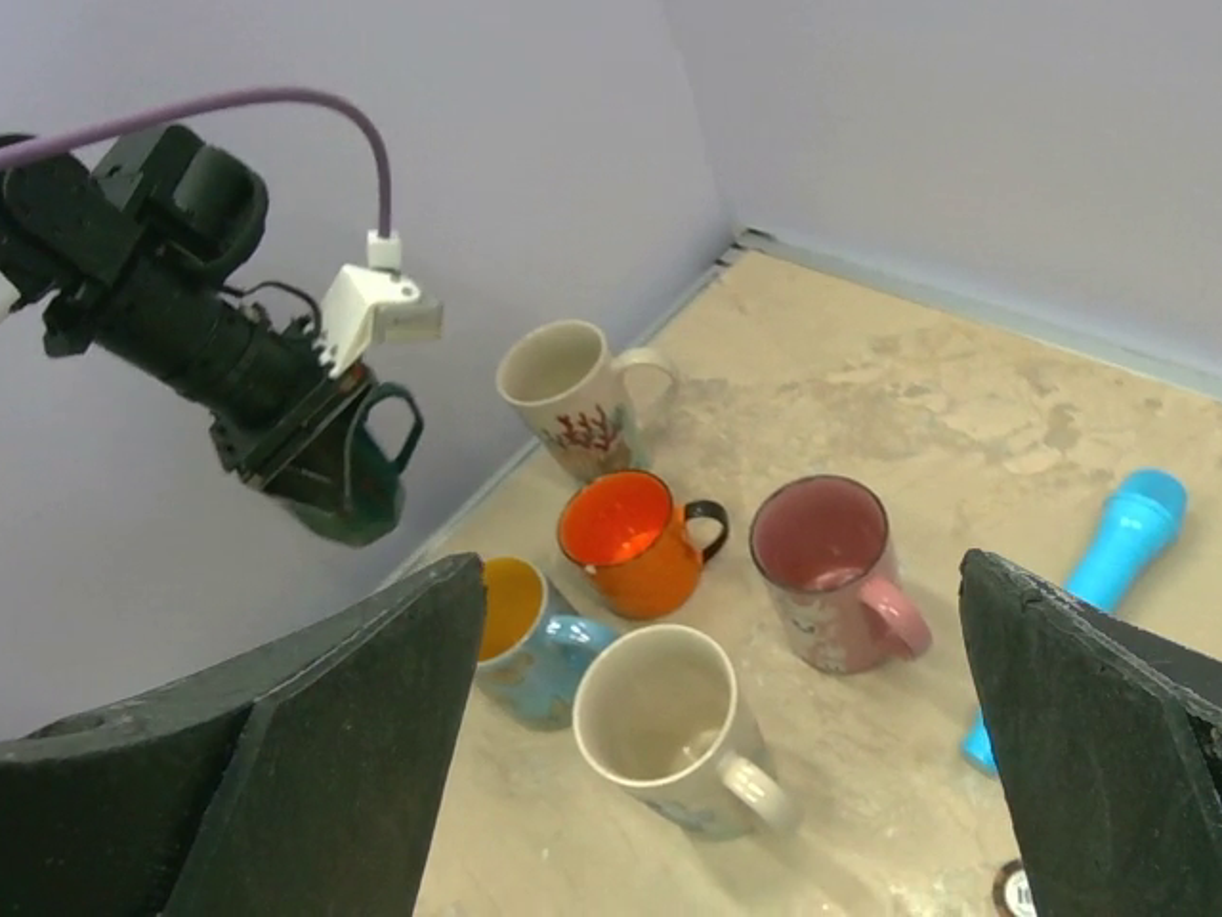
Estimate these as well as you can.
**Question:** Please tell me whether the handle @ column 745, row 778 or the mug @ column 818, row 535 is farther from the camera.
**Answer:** Ranking the handle @ column 745, row 778 and the mug @ column 818, row 535 by depth, the farther comes out as the mug.

